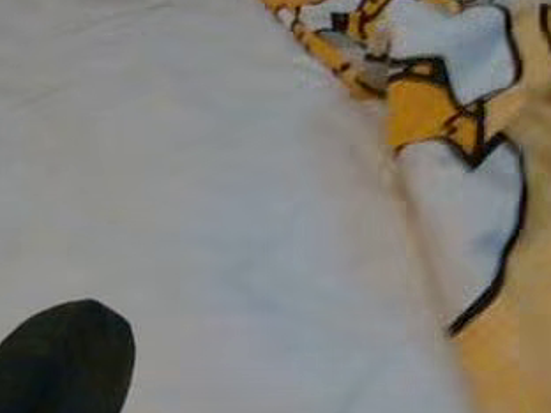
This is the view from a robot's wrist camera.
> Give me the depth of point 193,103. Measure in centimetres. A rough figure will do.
Somewhere near 57 centimetres.
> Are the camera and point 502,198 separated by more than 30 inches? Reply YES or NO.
NO
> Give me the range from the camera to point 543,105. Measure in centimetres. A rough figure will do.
Somewhere near 40 centimetres.
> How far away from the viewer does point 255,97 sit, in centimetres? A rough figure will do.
That's 56 centimetres.
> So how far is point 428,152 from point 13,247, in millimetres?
Looks like 249 millimetres.
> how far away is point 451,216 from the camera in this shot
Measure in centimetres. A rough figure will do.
About 37 centimetres.
